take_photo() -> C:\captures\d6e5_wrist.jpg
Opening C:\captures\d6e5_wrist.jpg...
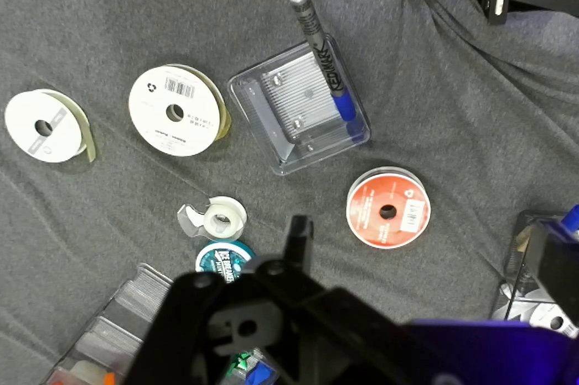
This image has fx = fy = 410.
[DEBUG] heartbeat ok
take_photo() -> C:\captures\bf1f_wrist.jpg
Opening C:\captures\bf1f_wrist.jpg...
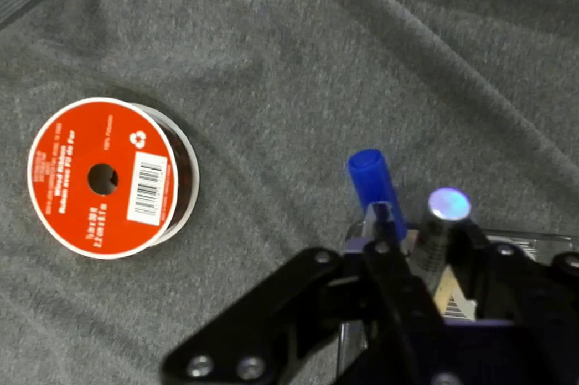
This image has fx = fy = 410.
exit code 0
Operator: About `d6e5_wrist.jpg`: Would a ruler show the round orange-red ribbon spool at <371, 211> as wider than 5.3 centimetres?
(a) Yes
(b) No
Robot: a
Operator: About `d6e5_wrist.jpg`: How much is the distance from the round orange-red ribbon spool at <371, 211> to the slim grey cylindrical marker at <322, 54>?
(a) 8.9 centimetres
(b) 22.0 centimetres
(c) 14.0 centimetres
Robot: b
